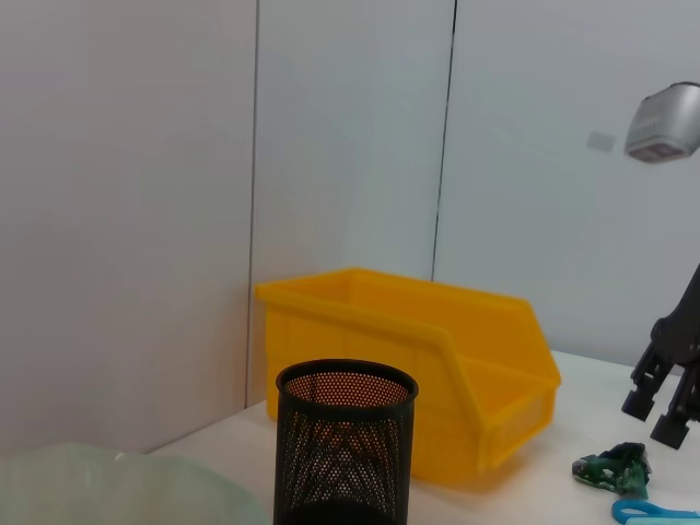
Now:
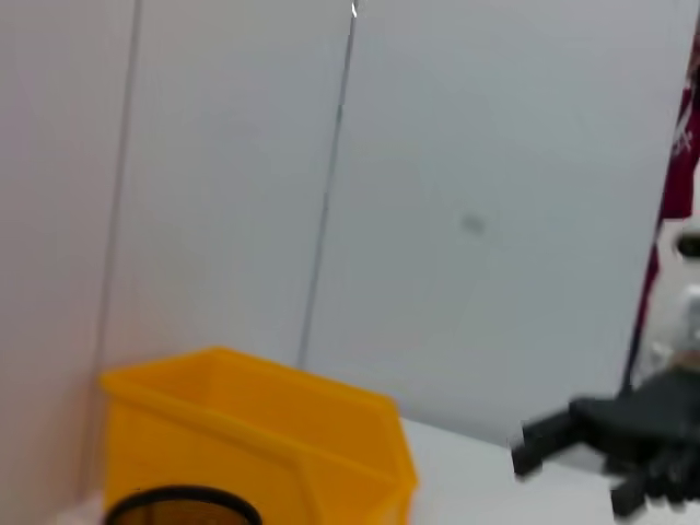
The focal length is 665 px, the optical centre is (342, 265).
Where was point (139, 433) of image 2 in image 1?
[294, 336]
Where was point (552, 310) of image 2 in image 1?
[693, 226]
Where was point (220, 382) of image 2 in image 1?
[359, 302]
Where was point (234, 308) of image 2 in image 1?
[365, 243]
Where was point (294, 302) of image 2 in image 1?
[420, 242]
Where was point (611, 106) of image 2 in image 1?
out of view
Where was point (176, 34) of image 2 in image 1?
out of view
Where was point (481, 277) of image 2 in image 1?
[613, 199]
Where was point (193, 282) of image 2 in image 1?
[327, 214]
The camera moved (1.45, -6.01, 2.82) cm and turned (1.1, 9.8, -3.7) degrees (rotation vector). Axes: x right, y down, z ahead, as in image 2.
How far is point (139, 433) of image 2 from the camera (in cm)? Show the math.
Same point in image 1: (294, 336)
Lens distortion: small
With the camera's turn undone = (294, 336) rotated by (-1.1, -9.8, 3.7) degrees = (172, 344)
Shift in y = 344 - 433 = -89 px
Pixels from centre = 344 - 265 = 79 px
Depth = (focal length * move down - pixels from centre * move ahead) / shift = (665 * (-6.01) - 79 * 2.82) / (-89) = (-3996.65 - 222.78) / (-89) = -4219.43 / (-89) = 47.4 cm
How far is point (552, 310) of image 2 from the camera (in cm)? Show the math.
Same point in image 1: (693, 226)
Lens distortion: small
With the camera's turn undone = (693, 226) rotated by (-1.1, -9.8, 3.7) degrees = (560, 259)
Shift in y = 259 - 310 = -51 px
Pixels from centre = 259 - 265 = -6 px
Depth = (focal length * move down - pixels from centre * move ahead) / shift = (665 * (-6.01) - (-6) * 2.82) / (-51) = (-3996.65 - (-16.92)) / (-51) = -3979.73 / (-51) = 78.0 cm
